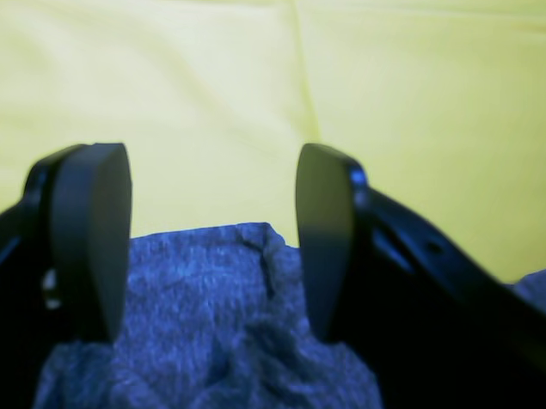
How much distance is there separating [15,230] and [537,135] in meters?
0.305

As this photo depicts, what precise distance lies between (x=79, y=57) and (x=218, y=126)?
87mm

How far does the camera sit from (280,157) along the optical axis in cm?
25.2

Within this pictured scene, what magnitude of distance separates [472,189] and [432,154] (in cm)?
2.9

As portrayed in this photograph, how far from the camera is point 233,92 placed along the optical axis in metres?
0.264

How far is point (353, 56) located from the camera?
29.6cm

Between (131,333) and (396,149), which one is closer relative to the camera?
(131,333)

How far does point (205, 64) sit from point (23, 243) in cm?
21.0

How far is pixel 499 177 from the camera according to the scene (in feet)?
0.914

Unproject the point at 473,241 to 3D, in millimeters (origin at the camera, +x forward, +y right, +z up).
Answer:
(255, 104, -19)

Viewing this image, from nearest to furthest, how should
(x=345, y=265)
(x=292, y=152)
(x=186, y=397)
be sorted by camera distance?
(x=345, y=265) < (x=186, y=397) < (x=292, y=152)

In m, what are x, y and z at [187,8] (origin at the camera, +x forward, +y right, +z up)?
(0.283, -0.052, 0.120)

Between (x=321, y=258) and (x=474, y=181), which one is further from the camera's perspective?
(x=474, y=181)

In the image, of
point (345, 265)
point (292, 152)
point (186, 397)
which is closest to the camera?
point (345, 265)

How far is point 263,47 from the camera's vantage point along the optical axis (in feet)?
0.927

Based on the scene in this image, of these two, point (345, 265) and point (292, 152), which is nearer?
point (345, 265)

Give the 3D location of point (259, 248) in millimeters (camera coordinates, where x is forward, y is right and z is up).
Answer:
(221, -7, -21)

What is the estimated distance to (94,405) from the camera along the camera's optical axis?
0.174 meters

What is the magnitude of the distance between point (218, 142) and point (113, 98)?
6.1 centimetres

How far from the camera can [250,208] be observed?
9.29 inches

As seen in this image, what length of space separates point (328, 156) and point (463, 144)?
215mm

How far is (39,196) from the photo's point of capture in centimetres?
7.9

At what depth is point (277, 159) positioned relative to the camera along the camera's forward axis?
251 mm
